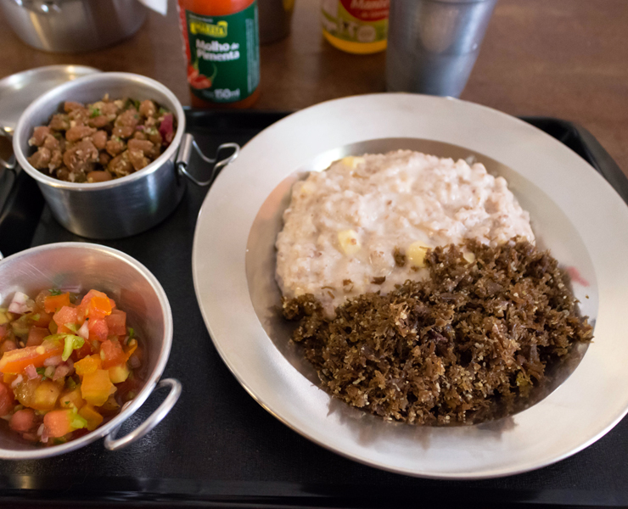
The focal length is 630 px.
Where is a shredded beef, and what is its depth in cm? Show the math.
Position in the image: (445, 336)
Endpoints: (313, 364), (575, 308)
Apparent size = sqrt((575 - 313)^2 + (364 - 308)^2) = 268 px
Real size ≈ 15.7 cm
Depth = focal length * real size / apparent size = 630 * 15.7 / 268 = 36.9 cm
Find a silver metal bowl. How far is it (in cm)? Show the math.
Position in the image: (121, 192)
Endpoints: (19, 118), (182, 194)
Apparent size = sqrt((182 - 19)^2 + (194 - 118)^2) = 180 px
Real size ≈ 12.3 cm
Depth = focal length * real size / apparent size = 630 * 12.3 / 180 = 43.0 cm
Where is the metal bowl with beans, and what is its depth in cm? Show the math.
Position in the image: (101, 139)
Endpoints: (28, 158), (176, 125)
Apparent size = sqrt((176 - 28)^2 + (158 - 125)^2) = 152 px
Real size ≈ 10.3 cm
Depth = focal length * real size / apparent size = 630 * 10.3 / 152 = 42.7 cm
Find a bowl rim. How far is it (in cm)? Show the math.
Position in the image: (81, 84)
Endpoints: (13, 147), (184, 113)
Apparent size = sqrt((184 - 13)^2 + (147 - 113)^2) = 174 px
Real size ≈ 11.8 cm
Depth = focal length * real size / apparent size = 630 * 11.8 / 174 = 42.7 cm
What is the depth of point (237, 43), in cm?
46.6
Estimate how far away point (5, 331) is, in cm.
36.5
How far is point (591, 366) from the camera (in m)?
0.370
